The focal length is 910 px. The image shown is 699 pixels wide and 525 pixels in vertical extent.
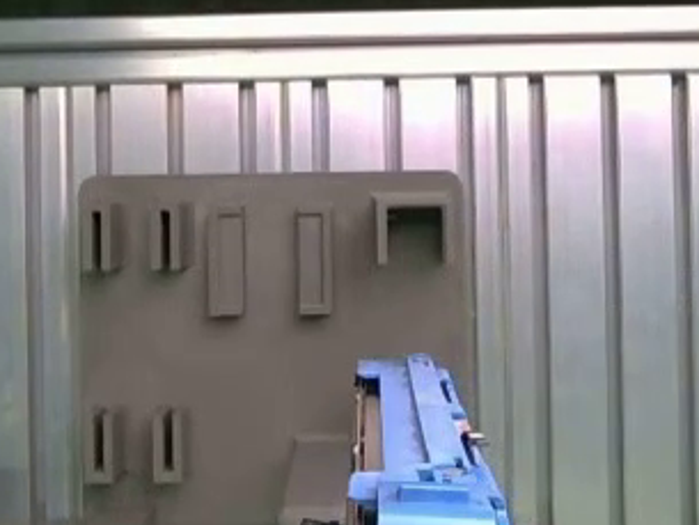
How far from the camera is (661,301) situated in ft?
1.647

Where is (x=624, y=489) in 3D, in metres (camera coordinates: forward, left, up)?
(0.510, -0.152, -0.125)

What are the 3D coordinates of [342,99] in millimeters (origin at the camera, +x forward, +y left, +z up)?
(494, 4, 90)

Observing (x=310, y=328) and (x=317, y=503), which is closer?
(x=317, y=503)

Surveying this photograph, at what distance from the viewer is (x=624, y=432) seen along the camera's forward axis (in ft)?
1.665

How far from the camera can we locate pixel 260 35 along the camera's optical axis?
0.490 m

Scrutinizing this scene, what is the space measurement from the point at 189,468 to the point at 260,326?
85 millimetres

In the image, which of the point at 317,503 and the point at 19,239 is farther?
the point at 19,239

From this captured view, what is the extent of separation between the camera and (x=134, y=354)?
496 millimetres

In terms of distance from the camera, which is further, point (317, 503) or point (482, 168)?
point (482, 168)

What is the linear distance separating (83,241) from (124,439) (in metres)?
0.109

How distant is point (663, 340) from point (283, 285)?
212 millimetres

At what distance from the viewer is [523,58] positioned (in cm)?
49.1

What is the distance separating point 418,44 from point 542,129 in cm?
8.3

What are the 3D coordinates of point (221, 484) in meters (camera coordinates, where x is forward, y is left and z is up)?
(0.501, 0.069, -0.119)

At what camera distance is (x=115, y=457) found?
19.07 inches

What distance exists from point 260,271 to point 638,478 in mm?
238

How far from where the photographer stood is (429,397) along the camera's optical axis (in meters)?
0.188

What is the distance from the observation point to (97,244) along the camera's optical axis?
477 millimetres

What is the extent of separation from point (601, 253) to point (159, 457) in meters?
0.261

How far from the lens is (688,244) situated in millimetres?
500
